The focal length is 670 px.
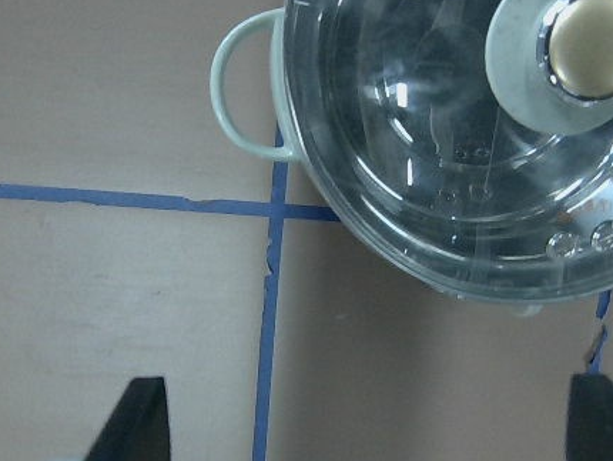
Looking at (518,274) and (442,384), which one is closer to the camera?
(518,274)

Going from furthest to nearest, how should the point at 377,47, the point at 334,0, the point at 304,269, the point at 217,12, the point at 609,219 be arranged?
1. the point at 304,269
2. the point at 217,12
3. the point at 377,47
4. the point at 609,219
5. the point at 334,0

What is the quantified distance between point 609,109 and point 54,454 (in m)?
0.438

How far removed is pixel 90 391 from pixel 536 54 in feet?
1.254

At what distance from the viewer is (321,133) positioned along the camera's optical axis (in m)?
0.315

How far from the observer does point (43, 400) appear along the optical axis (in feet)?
1.590

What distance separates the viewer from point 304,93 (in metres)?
0.310

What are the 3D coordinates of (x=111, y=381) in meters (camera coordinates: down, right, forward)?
(0.109, -0.140, 0.482)

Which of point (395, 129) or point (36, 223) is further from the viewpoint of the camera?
point (36, 223)

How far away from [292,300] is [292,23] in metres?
0.221

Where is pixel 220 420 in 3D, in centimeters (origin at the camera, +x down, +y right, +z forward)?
(13.9, -6.3, 49.0)

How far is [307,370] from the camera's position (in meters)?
0.483

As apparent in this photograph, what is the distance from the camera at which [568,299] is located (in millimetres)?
334

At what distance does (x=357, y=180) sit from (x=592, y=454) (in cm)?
21.0

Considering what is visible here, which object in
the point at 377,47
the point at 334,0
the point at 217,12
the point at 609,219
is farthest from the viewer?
the point at 217,12

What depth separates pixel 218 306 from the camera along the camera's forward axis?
18.56 inches

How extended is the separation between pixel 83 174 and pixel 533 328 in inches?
13.11

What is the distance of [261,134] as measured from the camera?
0.447 meters

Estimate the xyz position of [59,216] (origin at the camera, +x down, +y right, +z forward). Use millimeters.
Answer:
(-10, -168, 456)

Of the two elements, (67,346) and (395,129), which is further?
(67,346)

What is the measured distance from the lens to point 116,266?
46.4cm

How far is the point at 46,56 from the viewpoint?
17.06 inches

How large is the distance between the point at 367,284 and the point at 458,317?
0.071m
